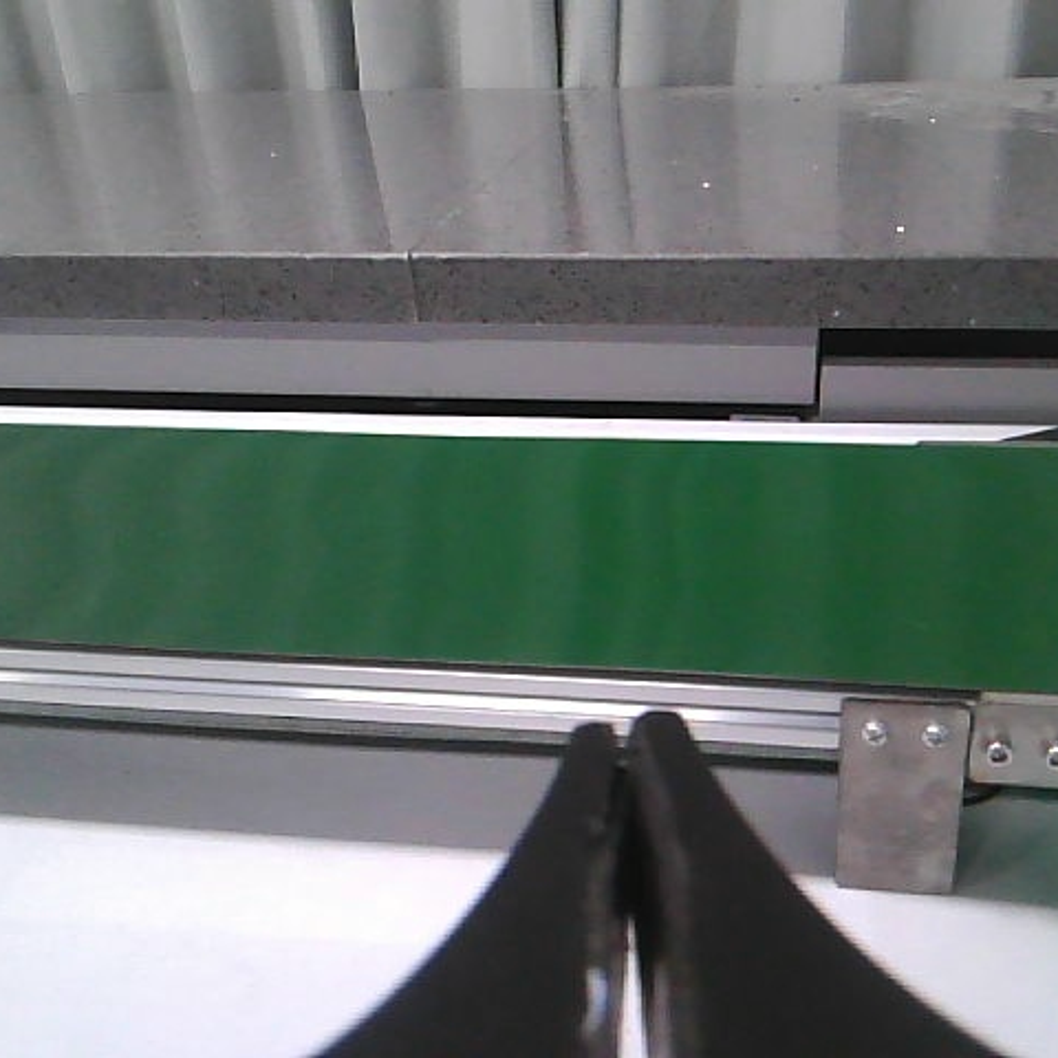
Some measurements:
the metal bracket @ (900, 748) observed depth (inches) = 11.8
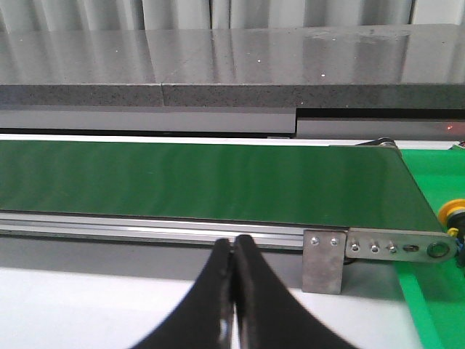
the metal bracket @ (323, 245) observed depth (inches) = 11.7
